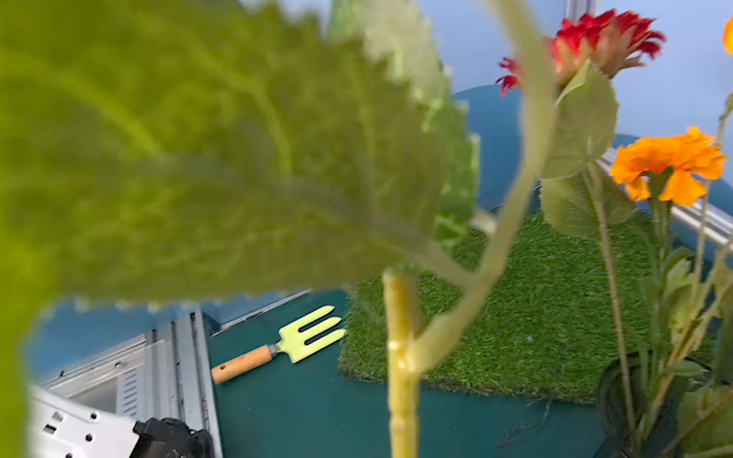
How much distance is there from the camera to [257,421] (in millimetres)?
604

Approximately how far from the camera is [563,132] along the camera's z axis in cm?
29.4

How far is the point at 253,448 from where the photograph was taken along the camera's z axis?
572 mm

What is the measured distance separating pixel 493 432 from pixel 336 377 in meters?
0.226

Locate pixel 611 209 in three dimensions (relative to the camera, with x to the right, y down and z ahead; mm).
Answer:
(184, -13, 330)

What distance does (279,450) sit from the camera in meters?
0.563

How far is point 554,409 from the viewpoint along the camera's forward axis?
53.2 centimetres

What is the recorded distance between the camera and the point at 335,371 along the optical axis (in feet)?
2.104

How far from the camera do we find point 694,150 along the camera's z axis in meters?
0.311

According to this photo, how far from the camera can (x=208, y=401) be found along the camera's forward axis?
638mm

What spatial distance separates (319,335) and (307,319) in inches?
1.63

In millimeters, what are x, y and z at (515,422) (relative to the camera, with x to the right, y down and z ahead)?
(185, 223, 530)

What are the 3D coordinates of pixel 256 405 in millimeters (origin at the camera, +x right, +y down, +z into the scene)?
(-151, 231, 622)

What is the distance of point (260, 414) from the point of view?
0.610m

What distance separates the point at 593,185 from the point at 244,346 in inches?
22.36
